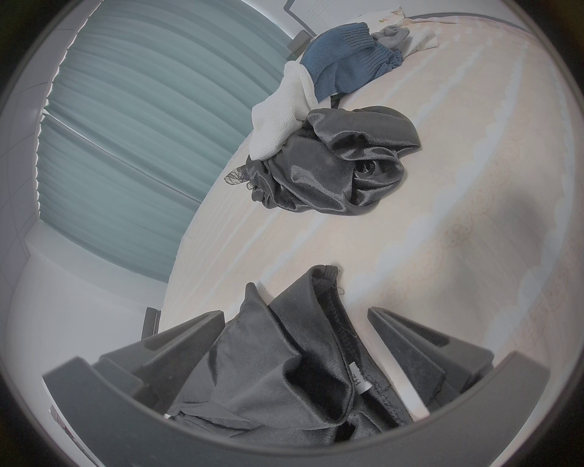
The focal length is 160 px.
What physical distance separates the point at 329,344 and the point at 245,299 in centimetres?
11.6

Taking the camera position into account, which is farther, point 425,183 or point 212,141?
point 212,141

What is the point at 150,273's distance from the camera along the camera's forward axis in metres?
1.82

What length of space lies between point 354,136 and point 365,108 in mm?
116

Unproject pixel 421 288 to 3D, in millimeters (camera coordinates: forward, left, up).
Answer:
(73, -76, -32)

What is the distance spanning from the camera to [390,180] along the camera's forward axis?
10.2 centimetres

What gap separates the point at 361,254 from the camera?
111 mm

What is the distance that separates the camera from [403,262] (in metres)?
0.09

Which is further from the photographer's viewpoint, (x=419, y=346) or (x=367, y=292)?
(x=367, y=292)

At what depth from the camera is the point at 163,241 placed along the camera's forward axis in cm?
161.4

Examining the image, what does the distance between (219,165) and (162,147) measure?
573 millimetres

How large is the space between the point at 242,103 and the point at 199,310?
1503mm

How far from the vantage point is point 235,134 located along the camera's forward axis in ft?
3.97

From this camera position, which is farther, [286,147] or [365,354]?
[286,147]

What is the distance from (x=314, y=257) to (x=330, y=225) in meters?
0.03

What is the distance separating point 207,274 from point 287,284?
293 mm

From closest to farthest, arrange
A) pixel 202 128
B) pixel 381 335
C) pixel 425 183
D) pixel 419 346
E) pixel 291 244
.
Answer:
pixel 419 346 < pixel 381 335 < pixel 425 183 < pixel 291 244 < pixel 202 128

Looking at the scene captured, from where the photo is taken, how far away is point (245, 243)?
262mm

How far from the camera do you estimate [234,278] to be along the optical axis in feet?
0.79

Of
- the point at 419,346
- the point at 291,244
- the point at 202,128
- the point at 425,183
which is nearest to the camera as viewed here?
the point at 419,346

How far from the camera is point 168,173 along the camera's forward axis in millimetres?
1207

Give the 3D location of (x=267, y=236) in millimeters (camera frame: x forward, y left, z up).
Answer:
(217, 34, -4)

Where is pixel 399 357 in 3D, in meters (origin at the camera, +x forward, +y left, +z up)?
(0.053, -0.050, -0.057)
